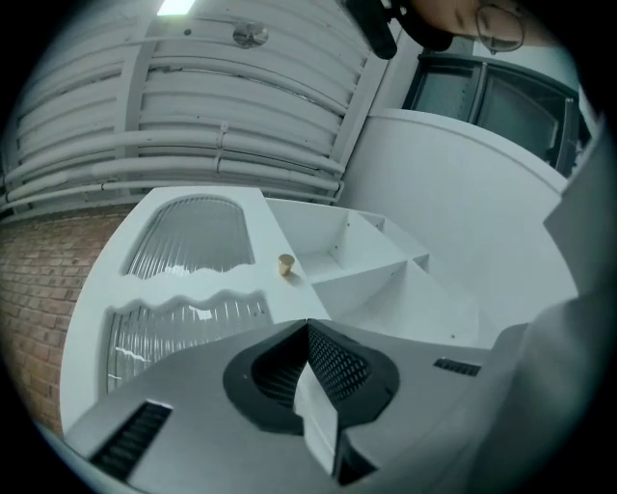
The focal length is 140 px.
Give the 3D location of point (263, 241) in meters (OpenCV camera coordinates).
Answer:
(-0.071, -0.008, 0.224)

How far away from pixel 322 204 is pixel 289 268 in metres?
1.30

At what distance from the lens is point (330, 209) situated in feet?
1.88

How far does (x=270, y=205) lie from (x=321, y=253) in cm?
36.7

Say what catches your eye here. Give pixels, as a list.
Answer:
- door (193, 289)

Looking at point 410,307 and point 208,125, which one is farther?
point 208,125

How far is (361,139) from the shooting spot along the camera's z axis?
47.25 inches

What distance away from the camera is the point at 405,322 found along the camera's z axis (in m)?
0.42

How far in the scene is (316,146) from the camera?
1.31 metres

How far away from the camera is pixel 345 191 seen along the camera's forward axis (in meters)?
1.43

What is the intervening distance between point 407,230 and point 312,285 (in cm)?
102.4

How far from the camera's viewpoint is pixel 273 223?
280 mm

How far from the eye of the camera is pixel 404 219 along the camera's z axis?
955mm

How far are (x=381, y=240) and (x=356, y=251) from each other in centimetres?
12.6

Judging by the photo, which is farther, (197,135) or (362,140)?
(362,140)

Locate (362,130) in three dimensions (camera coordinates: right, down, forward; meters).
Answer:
(0.528, -1.157, 1.173)

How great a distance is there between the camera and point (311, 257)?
0.68 m
